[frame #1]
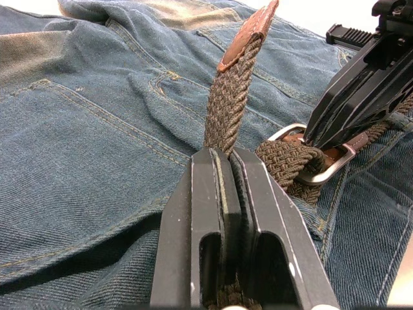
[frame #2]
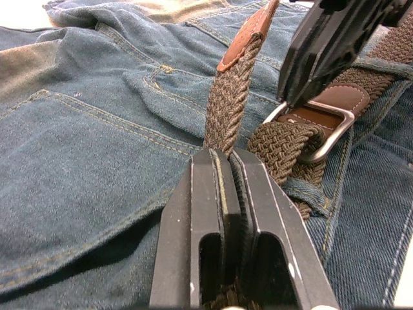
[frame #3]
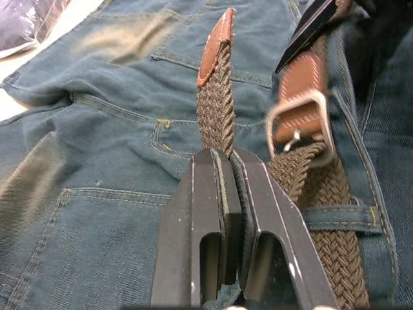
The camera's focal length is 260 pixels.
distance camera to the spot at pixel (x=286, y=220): 6 cm
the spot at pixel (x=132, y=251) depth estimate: 19 cm
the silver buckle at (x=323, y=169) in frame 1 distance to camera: 14 cm
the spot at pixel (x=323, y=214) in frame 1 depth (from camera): 13 cm
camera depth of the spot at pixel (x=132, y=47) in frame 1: 27 cm
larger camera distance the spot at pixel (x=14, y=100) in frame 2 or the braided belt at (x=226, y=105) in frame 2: the spot at pixel (x=14, y=100) in frame 2
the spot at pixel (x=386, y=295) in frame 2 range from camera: 10 cm
